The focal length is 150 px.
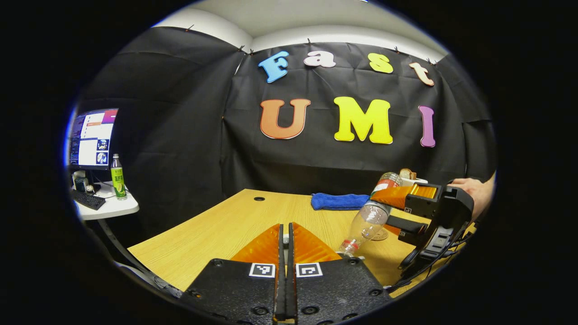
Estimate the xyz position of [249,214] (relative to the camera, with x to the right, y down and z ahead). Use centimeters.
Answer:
(-13.8, 20.1, 45.9)

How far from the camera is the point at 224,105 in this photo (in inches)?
34.23

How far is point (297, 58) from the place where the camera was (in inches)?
31.14

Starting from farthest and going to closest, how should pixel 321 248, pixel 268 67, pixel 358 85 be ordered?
pixel 268 67 → pixel 358 85 → pixel 321 248

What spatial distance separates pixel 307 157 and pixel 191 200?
738mm

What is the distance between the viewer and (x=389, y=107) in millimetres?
620

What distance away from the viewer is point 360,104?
0.678 metres

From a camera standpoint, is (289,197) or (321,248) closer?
(321,248)

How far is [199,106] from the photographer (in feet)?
2.273

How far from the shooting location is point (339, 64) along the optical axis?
700 millimetres

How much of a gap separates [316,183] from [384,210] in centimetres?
58.6

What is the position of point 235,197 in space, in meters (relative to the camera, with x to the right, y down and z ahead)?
(-0.252, 0.178, 0.630)

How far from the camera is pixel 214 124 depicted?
0.818 m

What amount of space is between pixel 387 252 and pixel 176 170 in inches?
37.79

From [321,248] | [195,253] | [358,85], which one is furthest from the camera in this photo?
[358,85]

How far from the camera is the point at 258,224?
1.303 ft

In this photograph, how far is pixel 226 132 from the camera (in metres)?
0.883

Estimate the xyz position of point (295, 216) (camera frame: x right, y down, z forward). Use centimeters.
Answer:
(2.5, 21.1, 47.7)

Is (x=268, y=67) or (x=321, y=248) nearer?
(x=321, y=248)

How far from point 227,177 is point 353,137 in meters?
0.827

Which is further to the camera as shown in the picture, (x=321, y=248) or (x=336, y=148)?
(x=336, y=148)

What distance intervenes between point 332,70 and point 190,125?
970mm

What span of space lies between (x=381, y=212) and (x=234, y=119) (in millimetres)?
954
